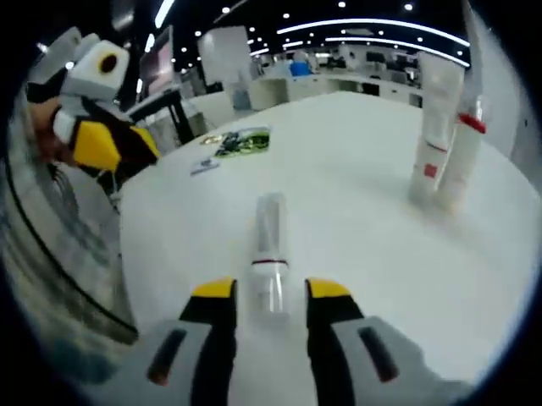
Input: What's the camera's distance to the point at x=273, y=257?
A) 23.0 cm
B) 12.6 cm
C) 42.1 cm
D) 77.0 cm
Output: B)
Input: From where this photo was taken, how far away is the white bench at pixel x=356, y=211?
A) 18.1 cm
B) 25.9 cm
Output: A)
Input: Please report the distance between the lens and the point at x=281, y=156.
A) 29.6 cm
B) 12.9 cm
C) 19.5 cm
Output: A)
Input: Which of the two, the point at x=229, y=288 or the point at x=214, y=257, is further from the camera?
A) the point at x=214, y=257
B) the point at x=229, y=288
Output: A)
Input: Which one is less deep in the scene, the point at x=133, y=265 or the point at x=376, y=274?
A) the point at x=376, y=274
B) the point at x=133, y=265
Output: A)
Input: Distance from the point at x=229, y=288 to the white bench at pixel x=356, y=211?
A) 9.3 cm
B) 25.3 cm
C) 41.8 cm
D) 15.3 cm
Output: D)
